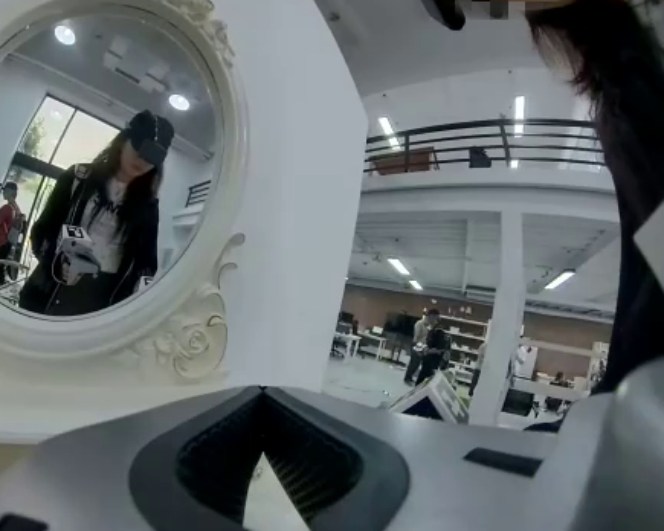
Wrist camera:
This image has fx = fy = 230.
distance from camera to the surface at (164, 328) ... 302 millimetres
more distant: the surface at (185, 209) or the surface at (243, 316) ... the surface at (243, 316)
relative depth the surface at (186, 191) wrt the surface at (113, 319) ... 120 millimetres
measured depth of the surface at (316, 313) ... 757 millimetres
the surface at (174, 231) depth (from camera) ... 330 millimetres
